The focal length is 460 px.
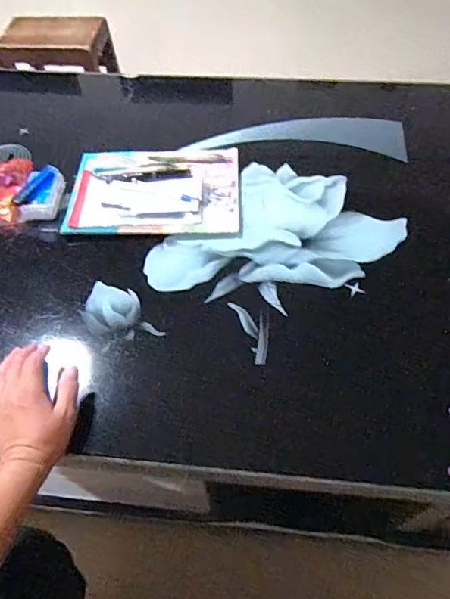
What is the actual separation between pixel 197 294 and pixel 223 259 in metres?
0.070

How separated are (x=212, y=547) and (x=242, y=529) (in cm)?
6.0

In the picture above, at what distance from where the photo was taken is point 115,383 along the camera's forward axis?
0.573 meters

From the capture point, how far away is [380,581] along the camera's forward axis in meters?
0.718

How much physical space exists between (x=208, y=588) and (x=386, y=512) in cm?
32.4

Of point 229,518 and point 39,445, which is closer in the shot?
point 39,445

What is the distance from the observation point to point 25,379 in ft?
1.634

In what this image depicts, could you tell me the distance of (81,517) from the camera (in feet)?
2.437

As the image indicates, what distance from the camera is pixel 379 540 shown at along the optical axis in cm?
73.8

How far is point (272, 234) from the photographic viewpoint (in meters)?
0.676

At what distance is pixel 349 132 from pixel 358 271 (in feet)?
1.039

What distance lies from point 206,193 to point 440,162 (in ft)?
1.271

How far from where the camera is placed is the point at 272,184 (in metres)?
0.734

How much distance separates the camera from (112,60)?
4.931 feet

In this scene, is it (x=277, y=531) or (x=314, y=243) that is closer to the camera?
(x=314, y=243)

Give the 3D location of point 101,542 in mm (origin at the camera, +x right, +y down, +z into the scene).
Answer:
(-201, 398, 753)

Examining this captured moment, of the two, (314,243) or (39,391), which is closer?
(39,391)

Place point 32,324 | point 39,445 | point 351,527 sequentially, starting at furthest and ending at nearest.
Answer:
point 351,527 → point 32,324 → point 39,445

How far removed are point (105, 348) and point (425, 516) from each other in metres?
0.548

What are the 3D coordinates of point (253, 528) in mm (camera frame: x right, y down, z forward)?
(49, 398, 800)

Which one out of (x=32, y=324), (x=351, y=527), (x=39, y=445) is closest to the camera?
(x=39, y=445)

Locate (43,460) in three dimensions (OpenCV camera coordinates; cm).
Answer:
(-18.3, 16.2, 46.4)

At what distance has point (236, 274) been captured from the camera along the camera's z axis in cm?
64.1
